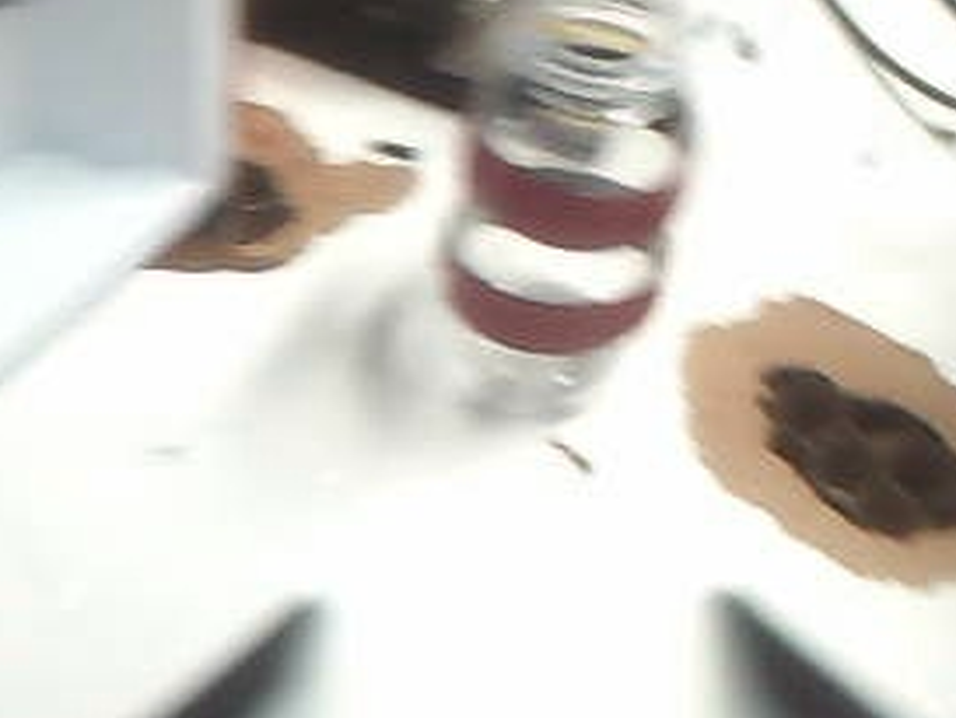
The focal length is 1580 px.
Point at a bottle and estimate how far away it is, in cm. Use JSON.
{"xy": [576, 124], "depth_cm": 39.2}
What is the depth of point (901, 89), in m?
0.586
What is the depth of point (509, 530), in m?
0.437
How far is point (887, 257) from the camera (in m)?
0.524
